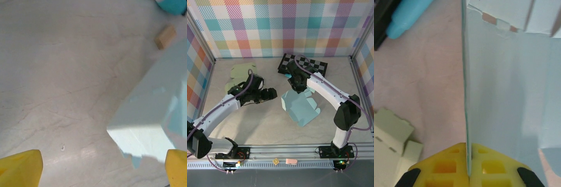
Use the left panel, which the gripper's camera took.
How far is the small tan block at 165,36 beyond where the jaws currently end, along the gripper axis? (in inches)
12.5 in
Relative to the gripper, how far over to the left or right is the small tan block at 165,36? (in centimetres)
14.1 cm right
